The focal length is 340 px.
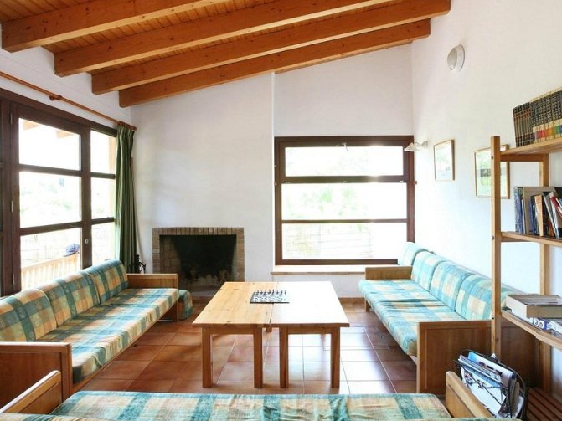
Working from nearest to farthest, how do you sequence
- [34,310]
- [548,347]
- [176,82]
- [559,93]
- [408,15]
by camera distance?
[559,93]
[548,347]
[34,310]
[408,15]
[176,82]

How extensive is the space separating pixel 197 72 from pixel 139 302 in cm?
261

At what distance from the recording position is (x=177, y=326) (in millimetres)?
3680

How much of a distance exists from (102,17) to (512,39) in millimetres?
2910

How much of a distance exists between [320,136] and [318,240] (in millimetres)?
1404

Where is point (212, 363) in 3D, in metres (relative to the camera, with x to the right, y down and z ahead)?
(-0.53, 1.20, 2.78)

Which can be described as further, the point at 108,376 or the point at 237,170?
the point at 237,170

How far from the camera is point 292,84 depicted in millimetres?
4531

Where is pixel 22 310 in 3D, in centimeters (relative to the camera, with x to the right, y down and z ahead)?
(-177, 68, 247)

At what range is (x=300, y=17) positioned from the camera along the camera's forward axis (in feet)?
9.44

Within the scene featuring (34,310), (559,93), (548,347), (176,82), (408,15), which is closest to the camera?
(559,93)

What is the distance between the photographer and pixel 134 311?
3.08 meters

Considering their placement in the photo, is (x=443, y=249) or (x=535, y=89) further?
(x=443, y=249)

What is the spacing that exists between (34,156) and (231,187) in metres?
2.05

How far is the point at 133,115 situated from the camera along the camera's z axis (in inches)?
176

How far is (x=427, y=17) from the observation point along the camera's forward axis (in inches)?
134

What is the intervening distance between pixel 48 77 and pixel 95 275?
1826 millimetres

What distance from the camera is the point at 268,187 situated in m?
4.39

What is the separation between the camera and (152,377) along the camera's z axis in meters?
2.70

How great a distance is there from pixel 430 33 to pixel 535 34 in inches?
76.9

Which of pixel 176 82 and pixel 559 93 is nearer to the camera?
pixel 559 93

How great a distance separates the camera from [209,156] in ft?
14.5

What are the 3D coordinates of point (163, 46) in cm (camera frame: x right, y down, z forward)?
(-100, -142, 296)
